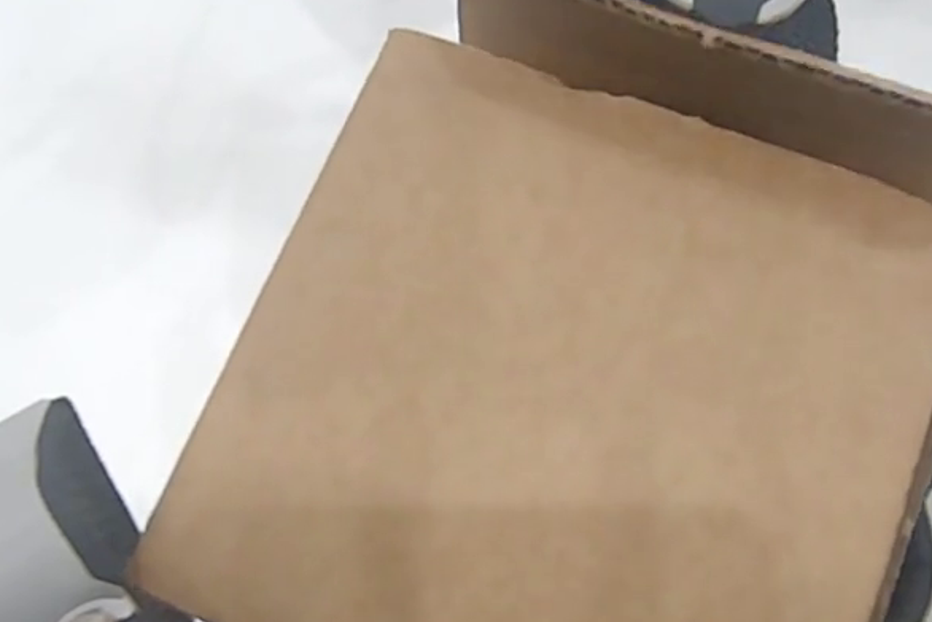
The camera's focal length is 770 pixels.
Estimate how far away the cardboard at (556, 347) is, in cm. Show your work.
Real span ~ 8.9 cm
Edges: (293, 231), (915, 507)
Span in pixels = sqrt((915 - 293)**2 + (507 - 231)**2) = 680 px
Depth = focal length * real span / span in pixels = 770 * 8.9 / 680 = 10.1 cm
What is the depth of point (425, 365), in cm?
9.7
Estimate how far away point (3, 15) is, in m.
0.227
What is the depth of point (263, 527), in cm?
9.0
